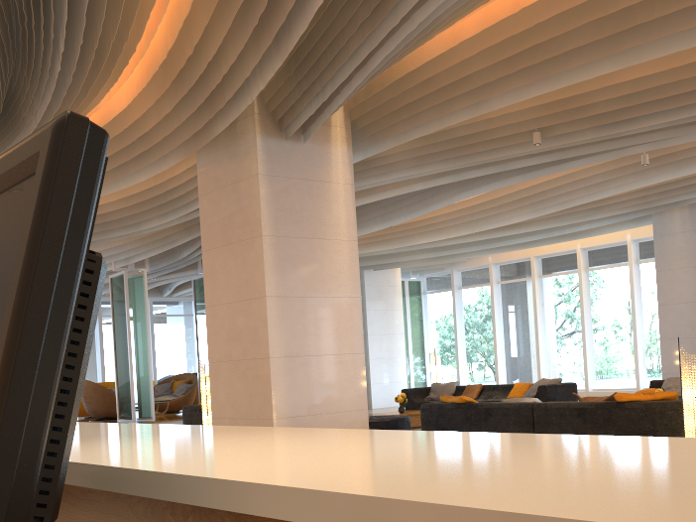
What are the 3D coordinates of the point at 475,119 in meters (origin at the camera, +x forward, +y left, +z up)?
(10.28, -1.47, 1.62)

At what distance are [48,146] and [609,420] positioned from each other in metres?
8.82

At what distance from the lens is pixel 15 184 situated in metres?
0.60

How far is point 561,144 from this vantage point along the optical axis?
33.2ft

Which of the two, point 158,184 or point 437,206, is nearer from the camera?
point 158,184

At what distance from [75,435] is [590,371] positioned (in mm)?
19727

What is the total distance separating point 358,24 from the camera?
6.85m

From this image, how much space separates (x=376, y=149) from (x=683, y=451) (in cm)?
973

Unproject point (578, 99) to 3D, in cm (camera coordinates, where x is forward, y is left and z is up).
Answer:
(955, -248, 172)

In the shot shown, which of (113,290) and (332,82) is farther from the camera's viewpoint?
(113,290)

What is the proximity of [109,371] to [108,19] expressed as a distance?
65.3 ft

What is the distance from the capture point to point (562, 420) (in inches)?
362

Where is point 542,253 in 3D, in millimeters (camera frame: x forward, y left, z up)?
(20939, -4662, 183)

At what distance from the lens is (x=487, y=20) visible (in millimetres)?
7671

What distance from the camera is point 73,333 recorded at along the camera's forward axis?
23.0 inches

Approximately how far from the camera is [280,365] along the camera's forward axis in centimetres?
903

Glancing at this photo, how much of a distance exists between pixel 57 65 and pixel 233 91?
5.05 ft

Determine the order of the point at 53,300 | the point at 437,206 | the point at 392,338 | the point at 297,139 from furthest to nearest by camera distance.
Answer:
the point at 392,338, the point at 437,206, the point at 297,139, the point at 53,300

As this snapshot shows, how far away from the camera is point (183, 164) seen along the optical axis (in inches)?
473

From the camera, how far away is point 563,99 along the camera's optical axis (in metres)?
9.67

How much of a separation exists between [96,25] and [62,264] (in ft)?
22.6

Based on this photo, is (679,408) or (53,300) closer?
(53,300)

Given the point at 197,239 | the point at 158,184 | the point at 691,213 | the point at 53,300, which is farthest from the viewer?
the point at 197,239
